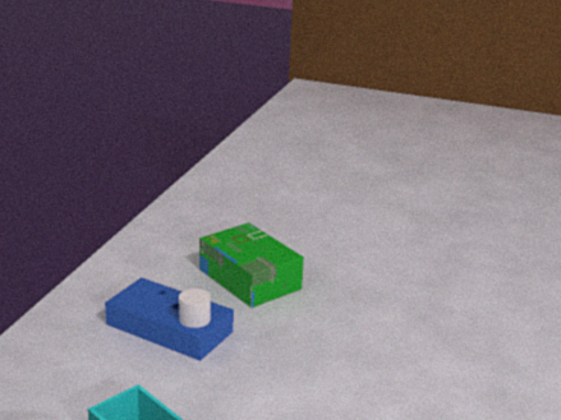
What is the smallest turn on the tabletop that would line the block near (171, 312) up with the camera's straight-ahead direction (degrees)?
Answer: 62
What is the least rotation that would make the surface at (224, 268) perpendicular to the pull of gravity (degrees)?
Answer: 90
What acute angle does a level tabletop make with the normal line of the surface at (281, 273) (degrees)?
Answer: 0
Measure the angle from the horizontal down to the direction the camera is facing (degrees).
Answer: 26
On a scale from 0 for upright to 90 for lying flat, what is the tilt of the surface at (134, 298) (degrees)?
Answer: 90
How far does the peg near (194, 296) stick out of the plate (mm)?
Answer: 28
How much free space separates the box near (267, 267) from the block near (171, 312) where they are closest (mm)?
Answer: 51
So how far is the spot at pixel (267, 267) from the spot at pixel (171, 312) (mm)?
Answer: 128
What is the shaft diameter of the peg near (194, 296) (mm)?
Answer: 32
